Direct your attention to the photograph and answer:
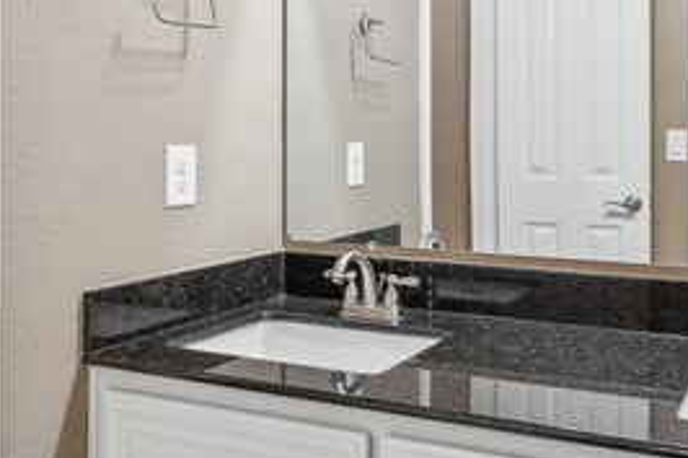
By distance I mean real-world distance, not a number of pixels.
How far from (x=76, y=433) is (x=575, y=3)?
1228mm

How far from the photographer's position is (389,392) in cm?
128

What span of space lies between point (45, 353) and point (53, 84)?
0.46 metres

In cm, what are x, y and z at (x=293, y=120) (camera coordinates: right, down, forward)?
(-11, -26, 197)

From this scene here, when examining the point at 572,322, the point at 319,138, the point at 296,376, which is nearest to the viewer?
the point at 296,376

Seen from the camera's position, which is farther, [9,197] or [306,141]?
[306,141]

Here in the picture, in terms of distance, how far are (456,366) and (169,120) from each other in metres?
0.76

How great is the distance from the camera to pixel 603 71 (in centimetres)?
156

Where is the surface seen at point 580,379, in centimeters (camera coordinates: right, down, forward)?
(38, 24, 128)

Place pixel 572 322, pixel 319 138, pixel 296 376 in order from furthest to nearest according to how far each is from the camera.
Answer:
pixel 319 138
pixel 572 322
pixel 296 376

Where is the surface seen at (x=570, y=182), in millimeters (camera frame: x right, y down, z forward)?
(466, -94, 1632)

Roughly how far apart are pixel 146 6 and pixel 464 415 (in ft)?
3.26

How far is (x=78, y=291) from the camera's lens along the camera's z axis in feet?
5.14

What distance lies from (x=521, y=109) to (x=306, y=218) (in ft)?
1.93

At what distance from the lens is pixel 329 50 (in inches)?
75.7

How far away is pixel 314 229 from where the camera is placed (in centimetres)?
197

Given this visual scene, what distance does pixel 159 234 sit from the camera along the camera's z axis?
1.70 meters

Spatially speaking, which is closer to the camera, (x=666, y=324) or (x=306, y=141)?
(x=666, y=324)

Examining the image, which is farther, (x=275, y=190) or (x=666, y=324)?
(x=275, y=190)

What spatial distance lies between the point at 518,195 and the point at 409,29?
1.47 ft

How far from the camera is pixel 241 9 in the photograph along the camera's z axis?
1842 mm

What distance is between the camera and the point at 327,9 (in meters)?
1.92

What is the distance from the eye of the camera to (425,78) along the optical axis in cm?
179
